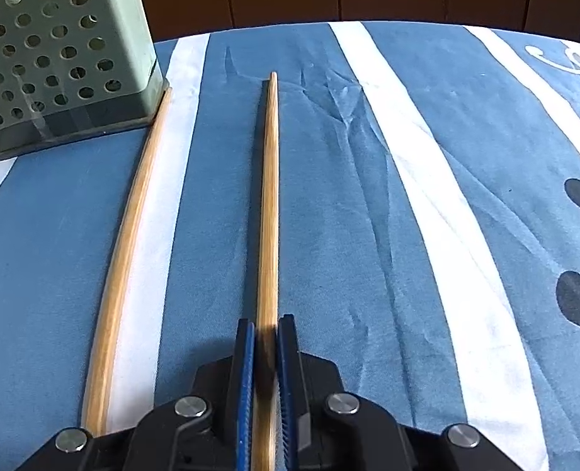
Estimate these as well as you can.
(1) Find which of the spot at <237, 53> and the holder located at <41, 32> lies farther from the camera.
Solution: the spot at <237, 53>
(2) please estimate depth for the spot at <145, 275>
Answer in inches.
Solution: 6.0 inches
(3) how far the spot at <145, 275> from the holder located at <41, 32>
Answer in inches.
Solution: 5.8 inches
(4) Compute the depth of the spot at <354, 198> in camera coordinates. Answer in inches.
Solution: 6.7 inches
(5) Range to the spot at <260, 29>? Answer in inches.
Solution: 11.8 inches
